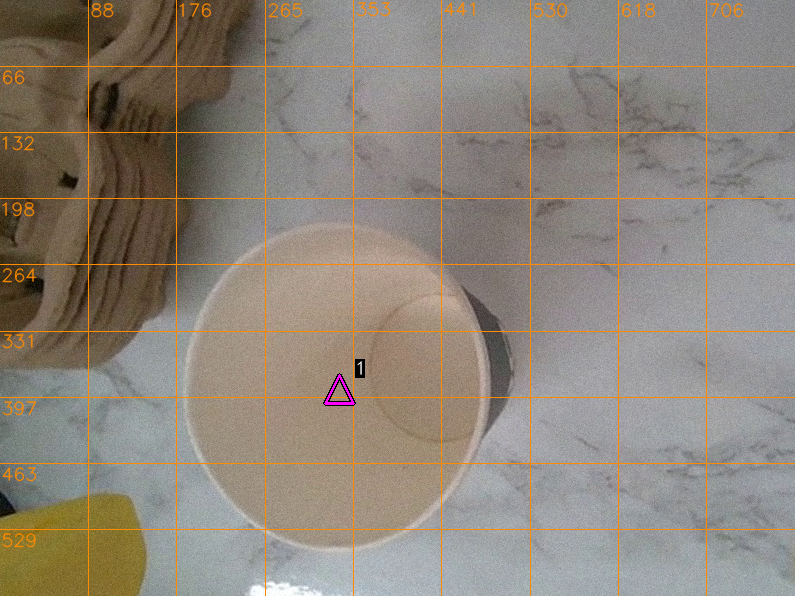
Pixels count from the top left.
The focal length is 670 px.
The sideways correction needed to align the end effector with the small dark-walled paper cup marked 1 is 2.0in left.
